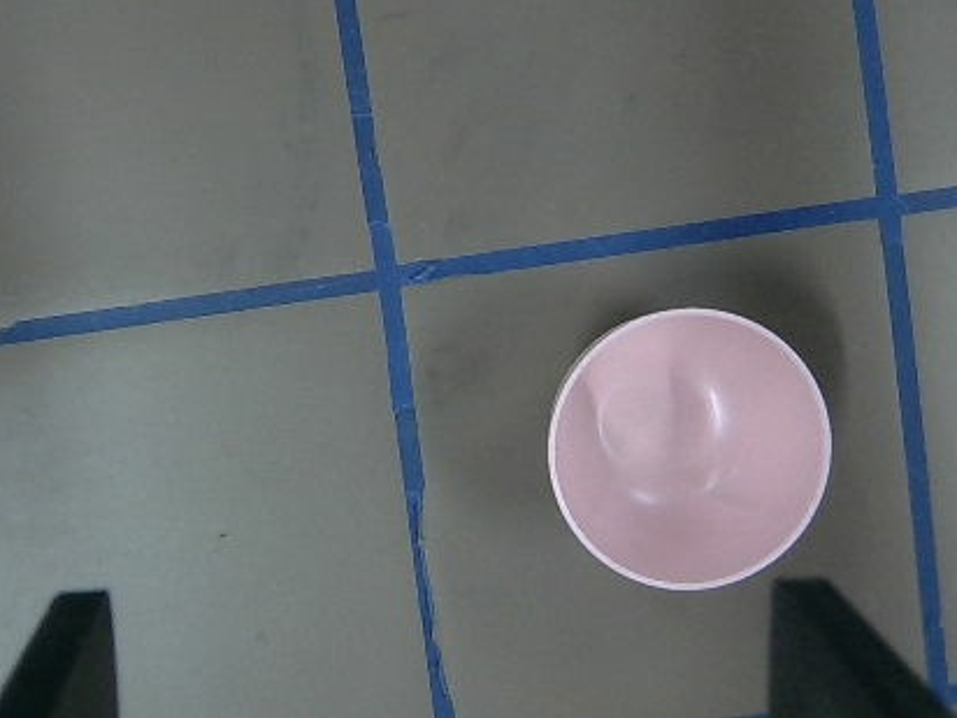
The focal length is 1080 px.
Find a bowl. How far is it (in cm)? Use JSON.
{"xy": [688, 440], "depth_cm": 50.4}
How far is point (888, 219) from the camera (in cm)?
50.3
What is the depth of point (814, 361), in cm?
50.8
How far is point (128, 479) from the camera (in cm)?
50.6
